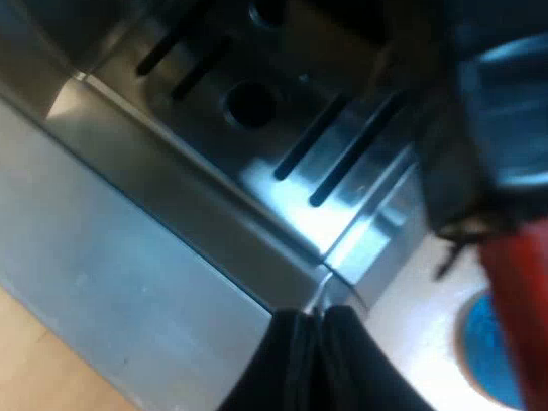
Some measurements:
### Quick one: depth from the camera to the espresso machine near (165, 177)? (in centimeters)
Approximately 21.4cm

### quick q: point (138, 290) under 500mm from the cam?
Yes

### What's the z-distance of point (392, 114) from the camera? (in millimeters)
Approximately 213mm

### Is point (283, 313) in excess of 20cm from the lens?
No

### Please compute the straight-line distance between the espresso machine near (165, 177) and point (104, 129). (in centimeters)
Approximately 2.8cm

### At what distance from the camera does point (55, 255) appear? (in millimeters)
Approximately 213mm

